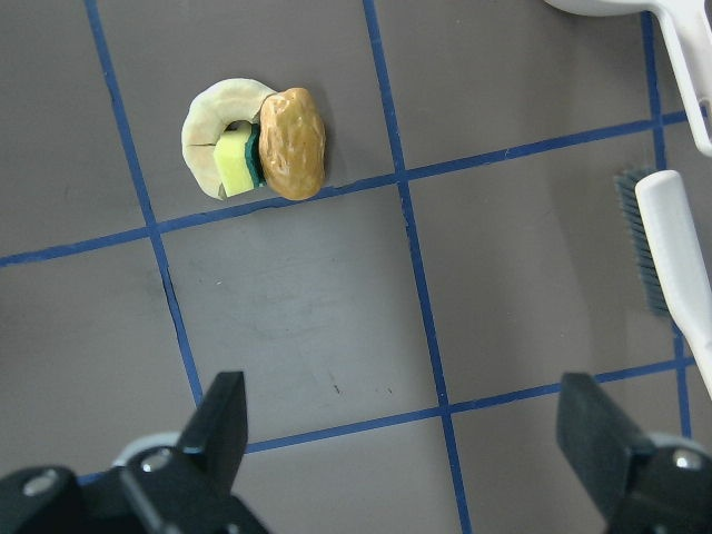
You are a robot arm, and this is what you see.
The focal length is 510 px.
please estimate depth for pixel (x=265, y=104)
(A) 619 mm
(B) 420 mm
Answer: B
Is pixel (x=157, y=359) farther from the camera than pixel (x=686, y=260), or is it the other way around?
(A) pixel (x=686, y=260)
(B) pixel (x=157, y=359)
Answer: B
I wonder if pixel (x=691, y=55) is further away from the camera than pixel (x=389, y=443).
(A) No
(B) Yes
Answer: A
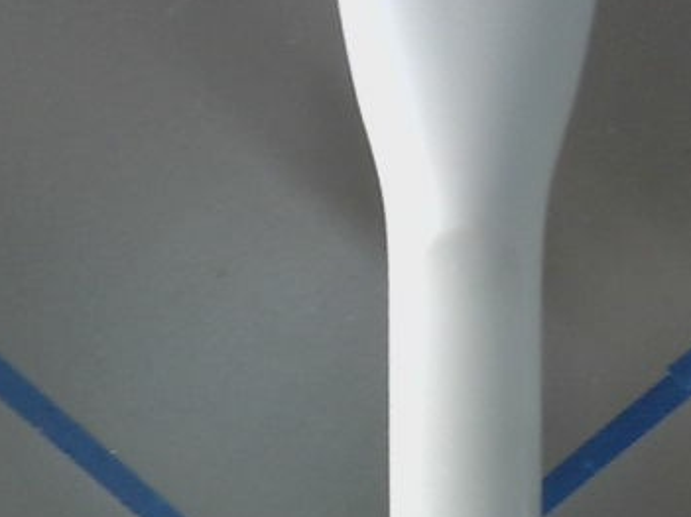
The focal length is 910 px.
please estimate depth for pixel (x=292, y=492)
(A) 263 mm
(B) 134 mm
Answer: A
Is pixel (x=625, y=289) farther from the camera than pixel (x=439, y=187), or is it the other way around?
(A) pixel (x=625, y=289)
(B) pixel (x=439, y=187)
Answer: A
